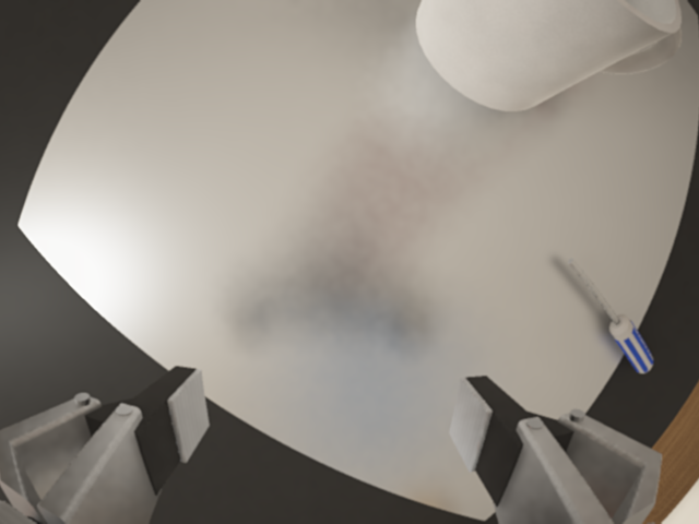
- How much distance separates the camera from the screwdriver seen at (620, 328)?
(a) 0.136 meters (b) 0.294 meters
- a
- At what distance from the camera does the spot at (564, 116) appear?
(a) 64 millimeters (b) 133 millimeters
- b
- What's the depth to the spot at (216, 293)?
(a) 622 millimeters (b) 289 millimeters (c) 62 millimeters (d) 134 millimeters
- d
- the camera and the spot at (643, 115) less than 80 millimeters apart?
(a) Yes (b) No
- b
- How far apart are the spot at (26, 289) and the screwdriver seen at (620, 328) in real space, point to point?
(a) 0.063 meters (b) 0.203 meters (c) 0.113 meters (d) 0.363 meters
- d
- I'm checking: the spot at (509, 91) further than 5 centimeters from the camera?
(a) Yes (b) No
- a
